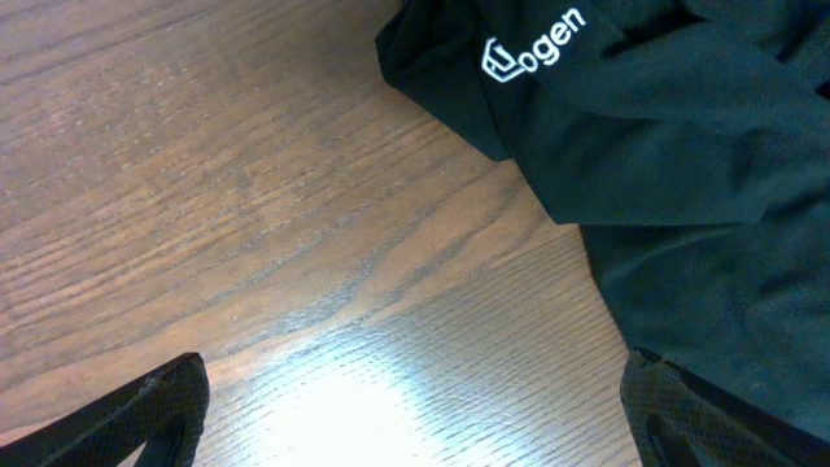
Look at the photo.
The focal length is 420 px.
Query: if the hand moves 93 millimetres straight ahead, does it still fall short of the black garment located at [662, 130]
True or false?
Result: True
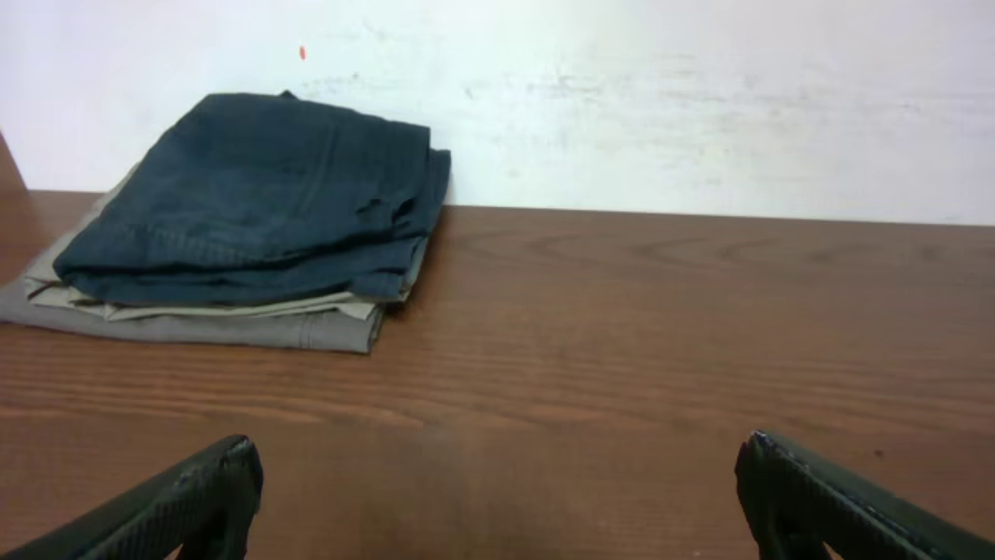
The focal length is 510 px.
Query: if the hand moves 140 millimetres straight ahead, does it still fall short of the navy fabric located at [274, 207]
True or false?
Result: True
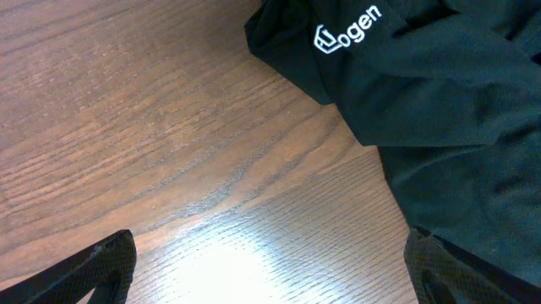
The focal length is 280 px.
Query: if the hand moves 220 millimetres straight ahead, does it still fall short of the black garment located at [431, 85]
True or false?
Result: False
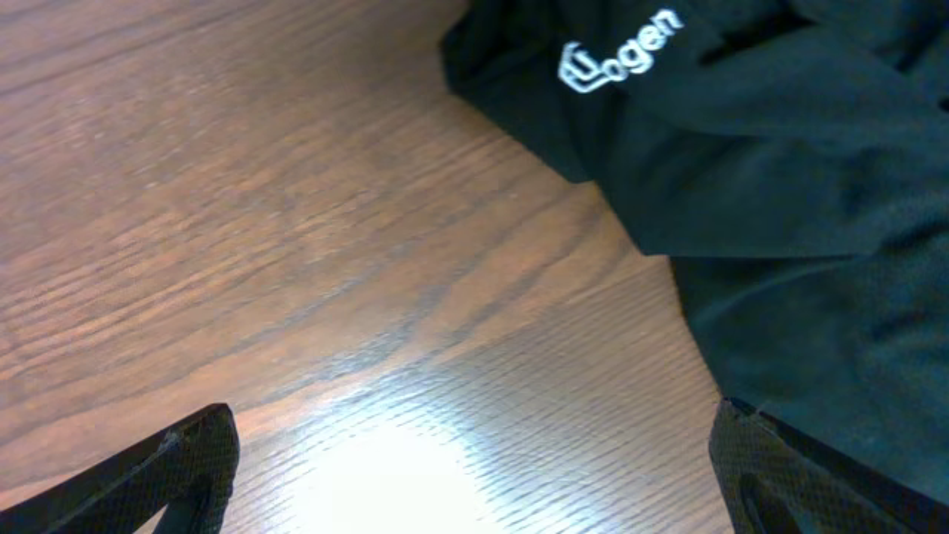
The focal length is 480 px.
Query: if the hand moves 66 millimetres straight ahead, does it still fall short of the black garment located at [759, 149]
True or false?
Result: True
